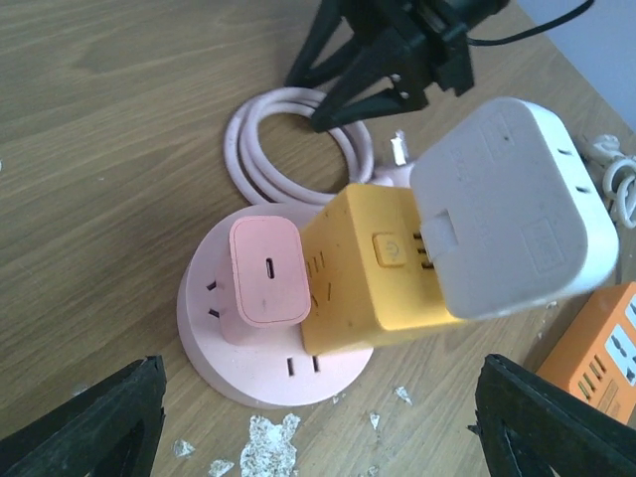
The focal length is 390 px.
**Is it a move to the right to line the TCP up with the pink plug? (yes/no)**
no

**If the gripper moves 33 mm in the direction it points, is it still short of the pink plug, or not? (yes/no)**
yes

